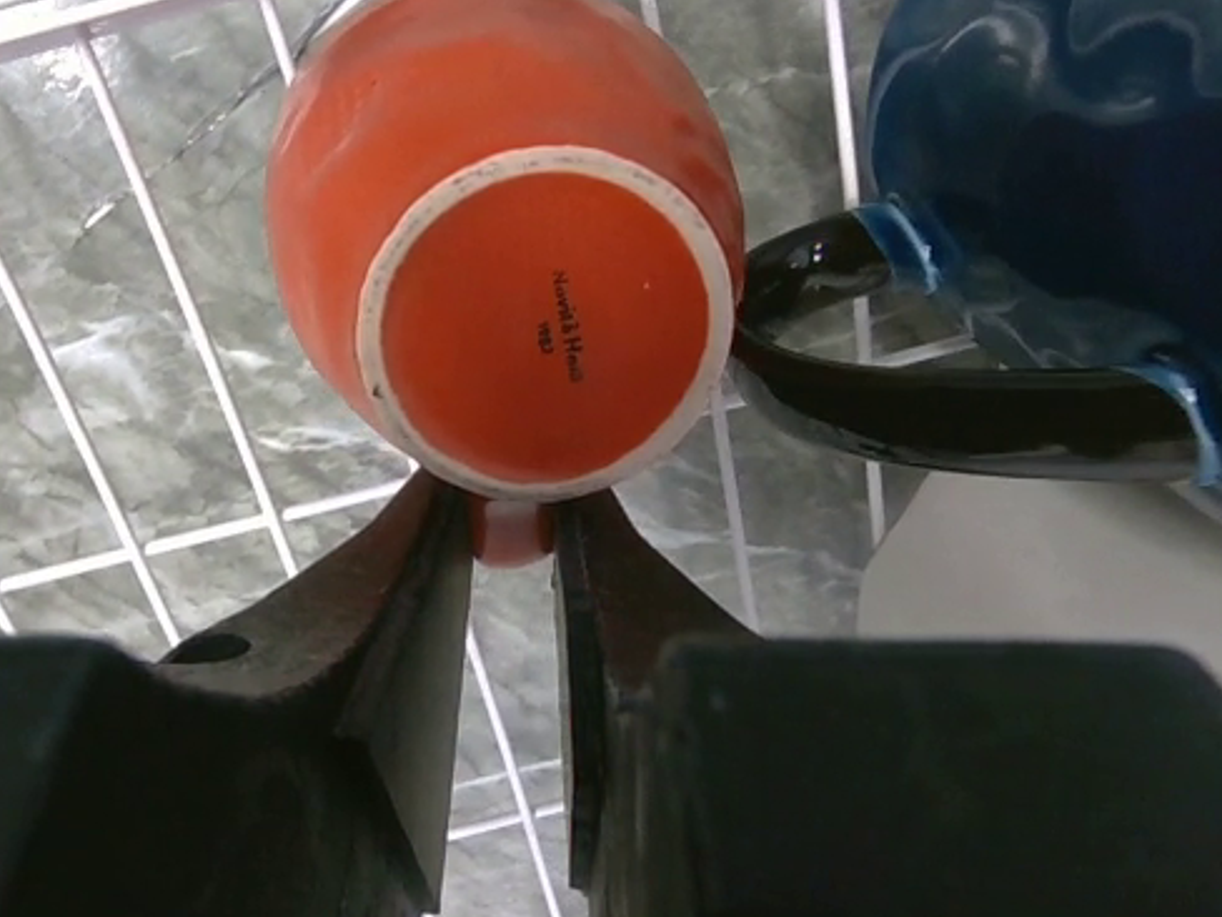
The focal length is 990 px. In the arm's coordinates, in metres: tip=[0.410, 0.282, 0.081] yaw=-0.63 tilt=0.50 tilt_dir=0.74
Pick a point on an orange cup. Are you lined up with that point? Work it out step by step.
Orange cup: pixel (509, 221)
Going straight down, the gripper lands at: (512, 465)
Error right in the image ≈ -0.002 m
Error up in the image ≈ 0.049 m
Image right, in the arm's axes = (cos(yaw), sin(yaw)) = (cos(-0.63), sin(-0.63)) = (0.808, -0.589)
Image up, in the arm's axes = (-sin(yaw), cos(yaw)) = (0.589, 0.808)
Move = error right × image right + error up × image up = -0.002 × (0.808, -0.589) + 0.049 × (0.589, 0.808) = (0.027, 0.041) m
New position = tip + move = (0.410, 0.282) + (0.027, 0.041) = (0.437, 0.323) m
Distance to move = √(0.027² + 0.041²) = 0.049 m
Lined up (within 0.02 m)? 0.049 ≥ 0.02, so no
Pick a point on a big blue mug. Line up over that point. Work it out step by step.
Big blue mug: pixel (1098, 103)
Going straight down, the gripper lands at: (512, 465)
Error right in the image ≈ 0.061 m
Error up in the image ≈ 0.057 m
Image right, in the arm's axes = (cos(yaw), sin(yaw)) = (cos(-0.63), sin(-0.63)) = (0.808, -0.589)
Image up, in the arm's axes = (-sin(yaw), cos(yaw)) = (0.589, 0.808)
Move = error right × image right + error up × image up = 0.061 × (0.808, -0.589) + 0.057 × (0.589, 0.808) = (0.083, 0.010) m
New position = tip + move = (0.410, 0.282) + (0.083, 0.010) = (0.493, 0.292) m
Distance to move = √(0.083² + 0.010²) = 0.084 m
Already lined up (within 0.02 m)? 0.084 ≥ 0.02, so no
